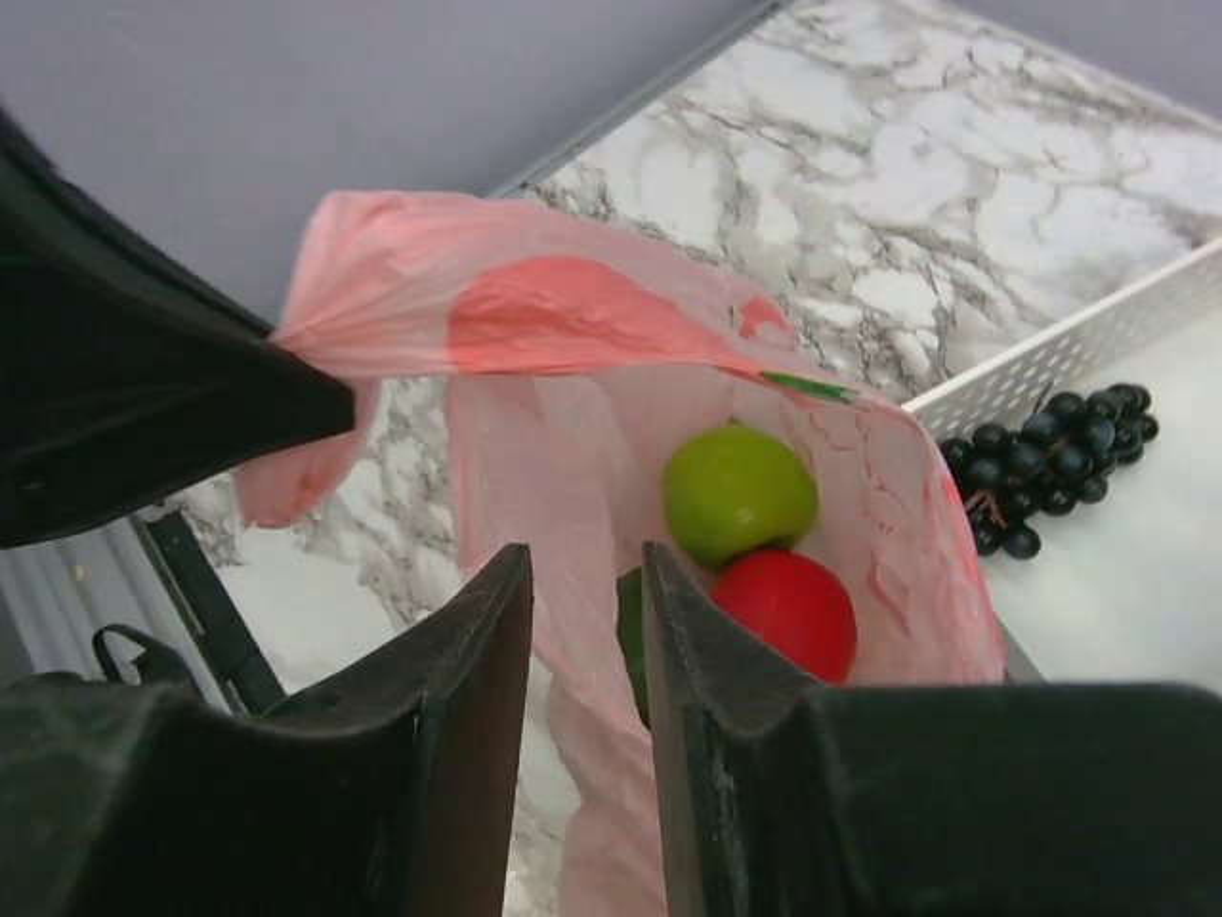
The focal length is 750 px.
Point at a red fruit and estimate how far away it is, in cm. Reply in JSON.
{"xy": [783, 608], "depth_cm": 33.6}
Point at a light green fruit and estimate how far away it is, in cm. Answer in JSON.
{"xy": [739, 490], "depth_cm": 35.8}
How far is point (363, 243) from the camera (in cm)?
17.5
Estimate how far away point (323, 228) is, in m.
0.183
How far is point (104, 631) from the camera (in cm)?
43.1
